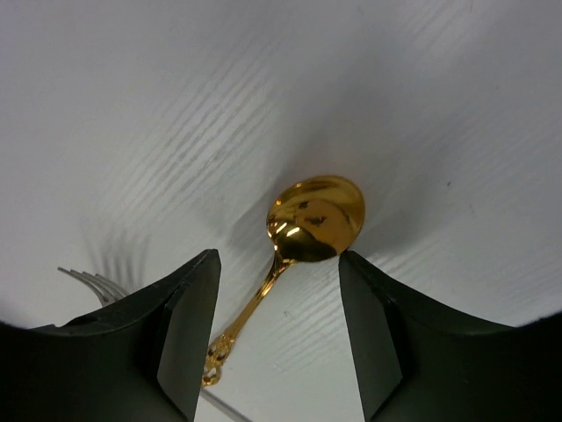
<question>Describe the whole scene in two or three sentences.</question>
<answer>Two black gripper fingers reach in from the bottom of the view over a plain, pale grey surface. A shiny gold spoon with an ornate handle lies between them, and a silvery fork is partly hidden by the left finger. The rest of the surface is empty, with soft shadows around the spoon.</answer>
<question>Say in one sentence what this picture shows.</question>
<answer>A small gold spoon lies on a pale surface between two black gripper fingers, with a fork partly hidden behind the left finger.</answer>
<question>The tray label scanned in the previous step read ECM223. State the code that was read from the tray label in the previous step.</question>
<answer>The tray label read ECM223.</answer>
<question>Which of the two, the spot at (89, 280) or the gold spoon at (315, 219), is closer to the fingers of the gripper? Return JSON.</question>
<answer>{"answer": "gold spoon"}</answer>
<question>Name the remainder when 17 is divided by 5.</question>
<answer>The remainder is 2.</answer>
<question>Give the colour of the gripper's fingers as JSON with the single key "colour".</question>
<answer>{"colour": "black"}</answer>
